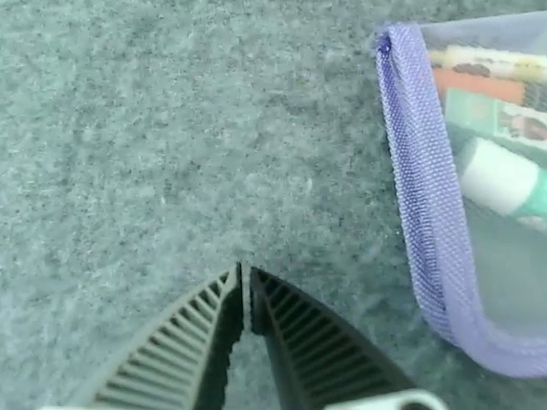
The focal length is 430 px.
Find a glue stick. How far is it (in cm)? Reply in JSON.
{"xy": [504, 183], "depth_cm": 13.9}
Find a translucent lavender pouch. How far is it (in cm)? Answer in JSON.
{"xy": [483, 95], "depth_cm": 15.3}
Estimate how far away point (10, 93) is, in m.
0.169
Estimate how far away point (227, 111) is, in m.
0.168
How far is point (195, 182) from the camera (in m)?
0.161
